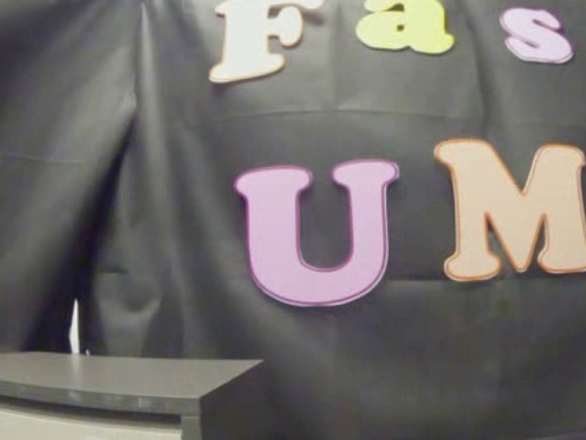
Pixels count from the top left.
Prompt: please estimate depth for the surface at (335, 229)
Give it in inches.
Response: 32.7 inches

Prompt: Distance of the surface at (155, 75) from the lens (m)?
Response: 0.944 metres

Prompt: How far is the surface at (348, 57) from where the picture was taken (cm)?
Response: 93.9 centimetres

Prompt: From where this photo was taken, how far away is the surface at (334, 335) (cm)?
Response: 78.4 centimetres

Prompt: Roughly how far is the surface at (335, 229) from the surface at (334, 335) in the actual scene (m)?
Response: 0.223 metres

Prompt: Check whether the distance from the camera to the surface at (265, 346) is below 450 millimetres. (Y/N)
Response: N

